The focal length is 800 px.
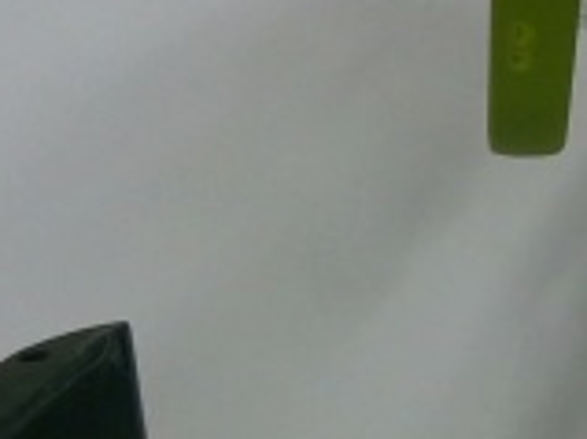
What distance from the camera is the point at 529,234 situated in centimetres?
22.1

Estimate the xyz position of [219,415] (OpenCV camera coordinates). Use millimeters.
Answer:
(-17, 48, 200)

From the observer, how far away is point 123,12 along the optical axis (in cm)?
31.6

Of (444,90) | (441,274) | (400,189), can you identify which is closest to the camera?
(441,274)

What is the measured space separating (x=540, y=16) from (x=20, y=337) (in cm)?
16.1

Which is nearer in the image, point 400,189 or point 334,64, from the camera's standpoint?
point 400,189

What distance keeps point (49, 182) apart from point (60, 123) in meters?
0.026

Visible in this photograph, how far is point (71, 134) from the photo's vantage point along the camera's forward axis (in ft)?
0.904

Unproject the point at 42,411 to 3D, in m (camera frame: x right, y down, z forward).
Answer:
(-0.022, 0.017, 0.077)

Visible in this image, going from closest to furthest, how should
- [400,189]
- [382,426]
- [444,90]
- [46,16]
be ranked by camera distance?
[382,426]
[400,189]
[444,90]
[46,16]

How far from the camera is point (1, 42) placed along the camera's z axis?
12.31 inches

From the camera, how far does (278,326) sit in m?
0.214

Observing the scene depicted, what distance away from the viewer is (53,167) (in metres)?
0.266

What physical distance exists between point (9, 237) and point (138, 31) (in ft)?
0.314

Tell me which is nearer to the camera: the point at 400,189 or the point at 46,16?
the point at 400,189

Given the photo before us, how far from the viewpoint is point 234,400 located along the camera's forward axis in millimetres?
202

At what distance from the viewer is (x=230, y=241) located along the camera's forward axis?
23.6cm

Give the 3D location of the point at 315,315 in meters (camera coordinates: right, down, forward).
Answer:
(0.007, 0.026, 0.215)

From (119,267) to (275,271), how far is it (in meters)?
0.043

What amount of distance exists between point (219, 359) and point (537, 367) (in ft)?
0.265

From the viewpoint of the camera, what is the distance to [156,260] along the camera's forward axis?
0.774 feet

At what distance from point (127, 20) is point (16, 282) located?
0.117 meters

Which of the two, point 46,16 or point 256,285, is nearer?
point 256,285
